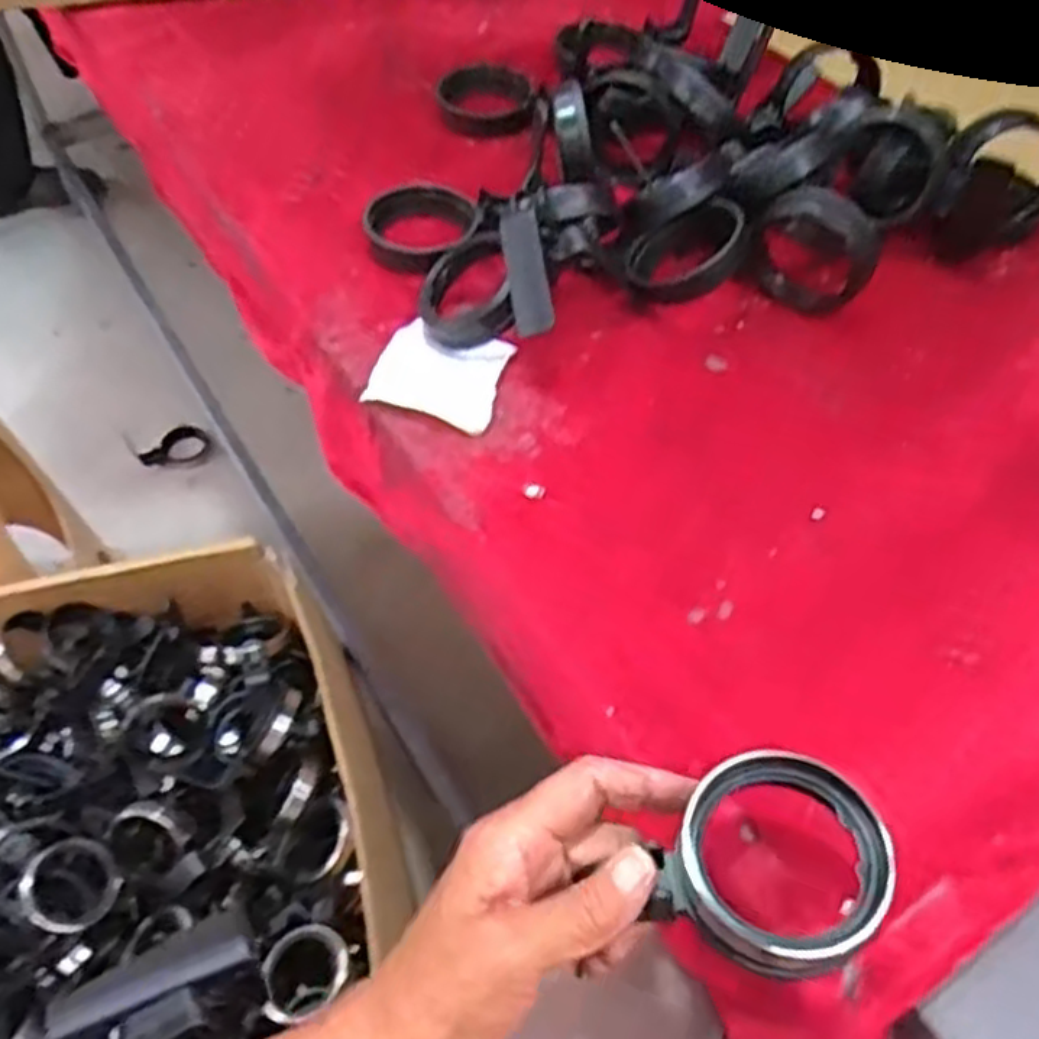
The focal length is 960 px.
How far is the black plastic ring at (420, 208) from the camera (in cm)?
61.1
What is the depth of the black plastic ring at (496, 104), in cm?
70.9
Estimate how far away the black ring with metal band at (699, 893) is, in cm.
33.7
